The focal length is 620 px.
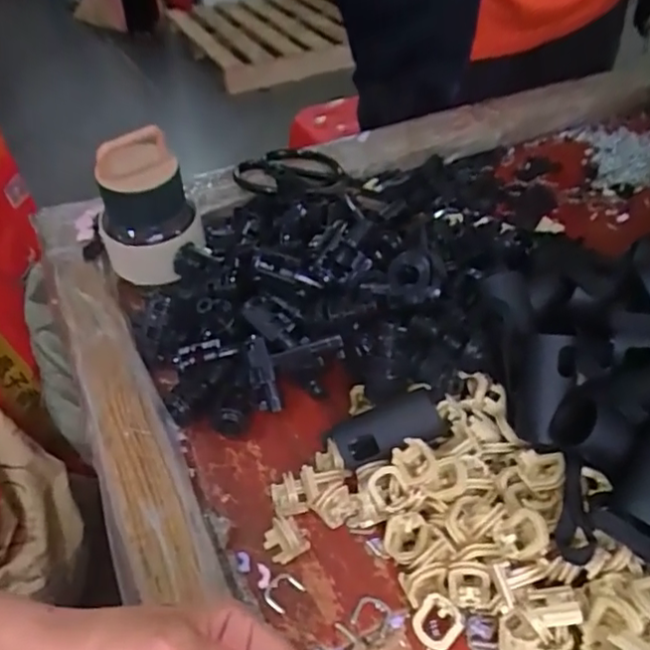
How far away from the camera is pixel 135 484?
0.375 metres

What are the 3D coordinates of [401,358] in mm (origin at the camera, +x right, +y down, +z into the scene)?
(47, 21, 386)

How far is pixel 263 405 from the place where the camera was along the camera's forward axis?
423mm

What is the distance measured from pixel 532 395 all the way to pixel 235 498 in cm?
18.8

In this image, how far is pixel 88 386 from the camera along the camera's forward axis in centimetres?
43.2

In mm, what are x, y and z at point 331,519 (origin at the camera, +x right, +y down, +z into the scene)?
(4, 112, 360)

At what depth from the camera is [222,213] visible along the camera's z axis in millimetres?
591

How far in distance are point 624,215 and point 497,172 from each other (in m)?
0.131

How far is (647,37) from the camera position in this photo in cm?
68.6

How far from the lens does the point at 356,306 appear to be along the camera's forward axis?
409 millimetres

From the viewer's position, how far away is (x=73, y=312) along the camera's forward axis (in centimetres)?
49.8

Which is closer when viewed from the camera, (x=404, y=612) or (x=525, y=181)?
(x=404, y=612)

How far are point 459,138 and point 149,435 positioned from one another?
43.9 cm

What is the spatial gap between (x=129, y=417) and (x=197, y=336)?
7.7cm

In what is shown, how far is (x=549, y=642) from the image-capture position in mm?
294

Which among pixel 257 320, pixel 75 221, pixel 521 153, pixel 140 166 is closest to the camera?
pixel 257 320

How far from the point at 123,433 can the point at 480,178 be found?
0.418 meters

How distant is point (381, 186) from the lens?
23.77 inches

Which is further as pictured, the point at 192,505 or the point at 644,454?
the point at 192,505

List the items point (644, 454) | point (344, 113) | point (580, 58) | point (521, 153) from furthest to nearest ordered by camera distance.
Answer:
point (344, 113), point (580, 58), point (521, 153), point (644, 454)

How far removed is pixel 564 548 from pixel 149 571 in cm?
21.2

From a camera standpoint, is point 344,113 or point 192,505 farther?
point 344,113

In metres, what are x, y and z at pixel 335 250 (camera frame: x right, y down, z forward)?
(0.007, -0.050, 0.423)
